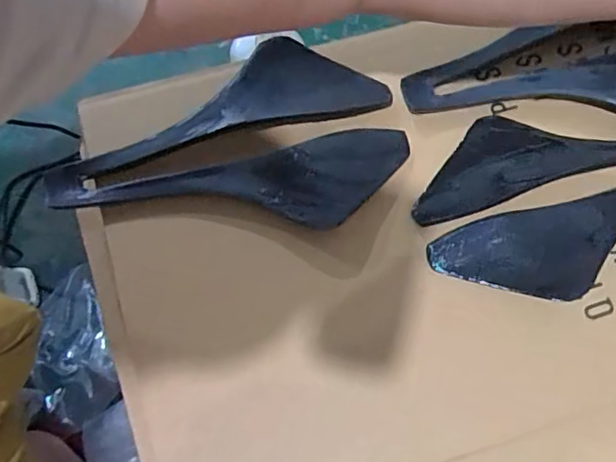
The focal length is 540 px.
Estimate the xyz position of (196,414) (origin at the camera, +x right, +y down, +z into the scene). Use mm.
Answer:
(-67, 110, 326)

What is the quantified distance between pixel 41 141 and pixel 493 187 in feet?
2.188

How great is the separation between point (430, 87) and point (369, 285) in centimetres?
14.8

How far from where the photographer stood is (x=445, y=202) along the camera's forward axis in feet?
1.183

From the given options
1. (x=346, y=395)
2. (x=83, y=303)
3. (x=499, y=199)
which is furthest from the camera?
(x=83, y=303)

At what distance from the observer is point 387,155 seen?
0.373 meters

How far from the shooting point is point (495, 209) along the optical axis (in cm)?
36.0

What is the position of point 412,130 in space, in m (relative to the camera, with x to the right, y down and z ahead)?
(0.074, -0.071, 0.385)

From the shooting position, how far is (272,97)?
371 millimetres

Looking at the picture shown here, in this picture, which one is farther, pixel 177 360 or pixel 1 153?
pixel 1 153

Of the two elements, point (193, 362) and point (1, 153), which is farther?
point (1, 153)

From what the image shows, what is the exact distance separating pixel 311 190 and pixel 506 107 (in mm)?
163

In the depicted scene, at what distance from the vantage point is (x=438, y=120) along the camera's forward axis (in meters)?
0.390

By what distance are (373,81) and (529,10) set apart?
136 millimetres

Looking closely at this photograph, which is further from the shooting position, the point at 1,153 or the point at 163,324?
the point at 1,153

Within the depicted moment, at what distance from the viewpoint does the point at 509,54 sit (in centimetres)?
40.1

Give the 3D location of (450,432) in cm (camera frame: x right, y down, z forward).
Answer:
(8.5, 12.0, 32.4)

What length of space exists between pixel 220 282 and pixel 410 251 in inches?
4.93

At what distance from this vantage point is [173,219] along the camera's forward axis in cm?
35.8

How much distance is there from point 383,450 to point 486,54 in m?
0.281

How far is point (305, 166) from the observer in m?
0.355

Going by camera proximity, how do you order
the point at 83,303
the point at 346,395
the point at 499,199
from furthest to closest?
the point at 83,303, the point at 499,199, the point at 346,395

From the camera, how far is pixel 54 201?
0.344 meters
